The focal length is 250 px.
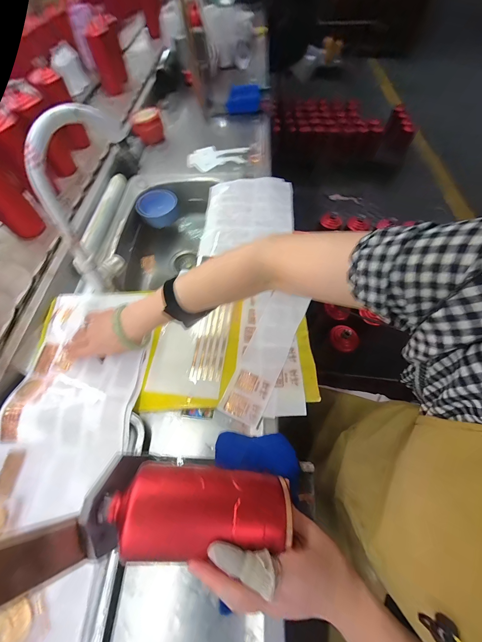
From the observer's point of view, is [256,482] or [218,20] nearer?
[256,482]

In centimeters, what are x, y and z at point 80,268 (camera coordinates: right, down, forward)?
(-30.9, -10.1, 47.6)

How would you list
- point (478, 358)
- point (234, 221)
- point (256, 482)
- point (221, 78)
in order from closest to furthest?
point (478, 358)
point (256, 482)
point (234, 221)
point (221, 78)

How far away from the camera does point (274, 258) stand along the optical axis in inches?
11.09

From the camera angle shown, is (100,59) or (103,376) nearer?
(103,376)

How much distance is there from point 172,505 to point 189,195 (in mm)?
794

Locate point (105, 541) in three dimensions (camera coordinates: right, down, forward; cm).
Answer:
(-14.5, 23.5, 26.5)

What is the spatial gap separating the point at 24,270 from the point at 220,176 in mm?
574

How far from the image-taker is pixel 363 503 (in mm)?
323

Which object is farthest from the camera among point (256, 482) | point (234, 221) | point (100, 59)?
point (100, 59)

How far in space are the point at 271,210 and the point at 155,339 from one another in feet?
1.411

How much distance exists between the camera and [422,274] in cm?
18.1

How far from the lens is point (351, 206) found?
162.9 cm

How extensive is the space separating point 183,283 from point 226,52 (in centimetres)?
140.7

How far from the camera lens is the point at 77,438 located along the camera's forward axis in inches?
15.32

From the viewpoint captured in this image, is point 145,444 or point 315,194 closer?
point 145,444

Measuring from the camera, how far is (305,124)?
1.888 m

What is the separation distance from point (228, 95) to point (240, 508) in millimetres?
1233

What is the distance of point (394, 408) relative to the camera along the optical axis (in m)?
0.403

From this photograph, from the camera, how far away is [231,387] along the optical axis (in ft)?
1.375

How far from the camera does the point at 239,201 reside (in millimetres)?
659

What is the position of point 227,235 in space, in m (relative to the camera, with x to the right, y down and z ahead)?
(-0.034, -0.207, 0.602)

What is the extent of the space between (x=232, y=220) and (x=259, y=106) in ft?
1.998
